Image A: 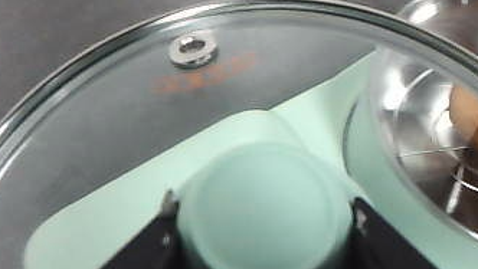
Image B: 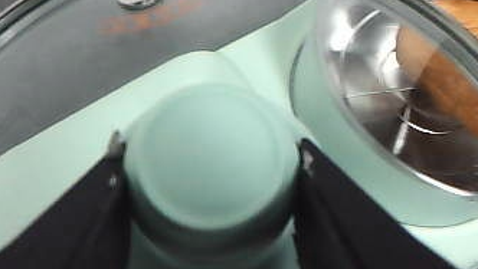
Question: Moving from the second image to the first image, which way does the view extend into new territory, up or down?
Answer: up

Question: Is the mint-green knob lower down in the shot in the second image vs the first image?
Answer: no

